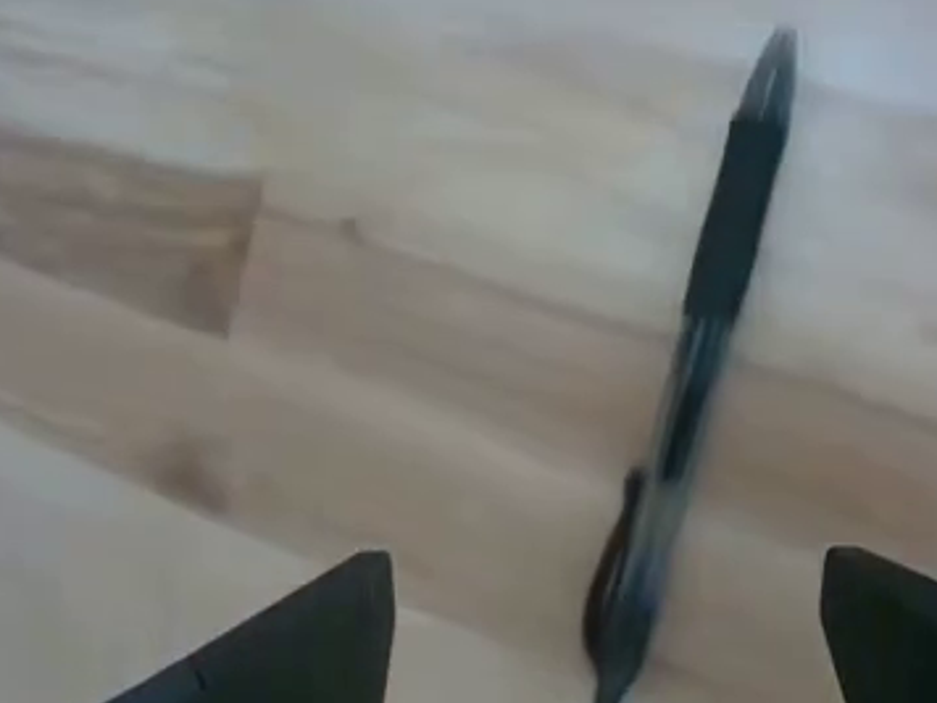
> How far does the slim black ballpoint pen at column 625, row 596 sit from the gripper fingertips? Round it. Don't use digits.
eight centimetres
